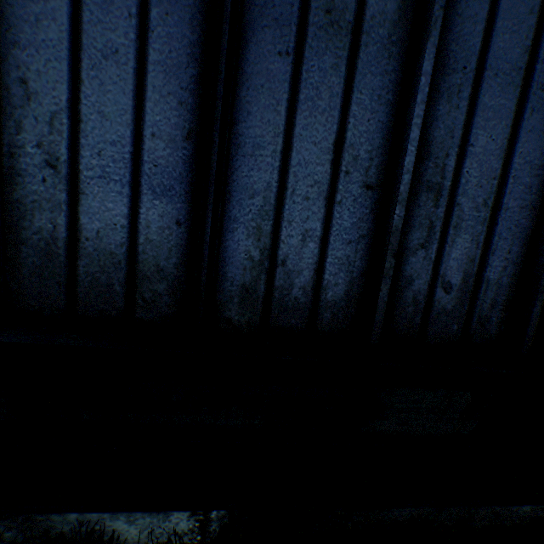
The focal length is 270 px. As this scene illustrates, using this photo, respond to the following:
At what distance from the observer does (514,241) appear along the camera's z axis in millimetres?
2357

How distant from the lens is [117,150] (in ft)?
6.15

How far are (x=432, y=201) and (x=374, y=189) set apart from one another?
0.51 meters

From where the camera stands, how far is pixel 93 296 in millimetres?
2014

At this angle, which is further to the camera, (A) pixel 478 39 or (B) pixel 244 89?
(A) pixel 478 39

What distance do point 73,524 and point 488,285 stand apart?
13.4ft

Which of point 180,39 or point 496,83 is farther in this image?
point 496,83

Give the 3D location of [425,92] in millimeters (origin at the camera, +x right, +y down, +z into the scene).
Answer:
(1095, -1283, 1941)

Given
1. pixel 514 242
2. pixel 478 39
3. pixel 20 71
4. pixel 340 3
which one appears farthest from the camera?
pixel 514 242

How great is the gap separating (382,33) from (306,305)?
2.07 m

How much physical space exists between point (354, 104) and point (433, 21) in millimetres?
716

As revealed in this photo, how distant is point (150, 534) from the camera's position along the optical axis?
7.97 ft

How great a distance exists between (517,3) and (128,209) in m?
3.25

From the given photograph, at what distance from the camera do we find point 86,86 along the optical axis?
1789 mm

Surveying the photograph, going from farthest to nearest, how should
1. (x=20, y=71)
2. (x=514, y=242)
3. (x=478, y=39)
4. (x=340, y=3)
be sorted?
(x=514, y=242)
(x=478, y=39)
(x=340, y=3)
(x=20, y=71)

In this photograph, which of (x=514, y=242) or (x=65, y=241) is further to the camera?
(x=514, y=242)

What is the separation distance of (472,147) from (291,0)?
1.73m

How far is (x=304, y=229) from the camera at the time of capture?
6.95 feet

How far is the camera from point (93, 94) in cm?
180

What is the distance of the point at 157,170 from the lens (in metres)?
1.92

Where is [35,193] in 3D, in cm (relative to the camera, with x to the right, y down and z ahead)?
(-162, -54, 186)

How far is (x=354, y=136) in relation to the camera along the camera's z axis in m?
2.05

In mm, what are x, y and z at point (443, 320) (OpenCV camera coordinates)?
(1513, 432, 2402)
